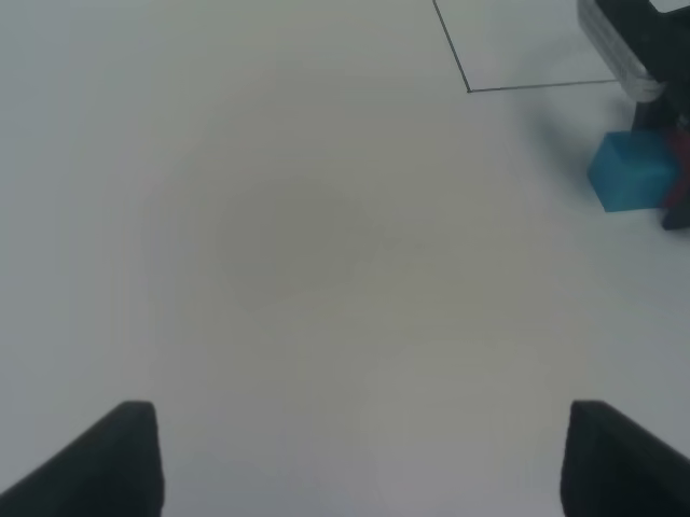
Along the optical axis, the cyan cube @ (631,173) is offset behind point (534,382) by 6.2 cm.
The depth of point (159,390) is 35.8 cm.
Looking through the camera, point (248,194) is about 45.2 cm away.
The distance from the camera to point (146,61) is 53.5 cm.
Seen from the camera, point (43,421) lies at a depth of 34.3 cm.
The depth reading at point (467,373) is 37.5 cm.
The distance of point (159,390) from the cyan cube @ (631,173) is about 32.6 cm.
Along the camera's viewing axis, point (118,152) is 46.8 cm out.
